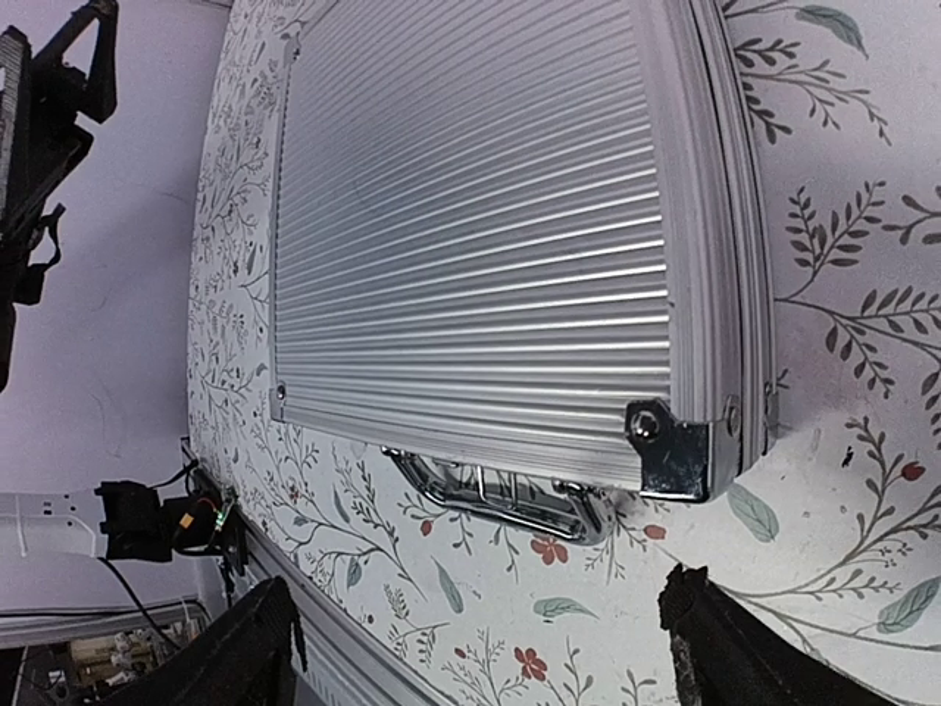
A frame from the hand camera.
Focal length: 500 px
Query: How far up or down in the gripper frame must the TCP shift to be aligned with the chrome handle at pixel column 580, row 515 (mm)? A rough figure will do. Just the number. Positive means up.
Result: -31
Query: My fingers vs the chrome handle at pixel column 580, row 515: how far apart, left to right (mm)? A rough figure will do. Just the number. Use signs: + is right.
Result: 35
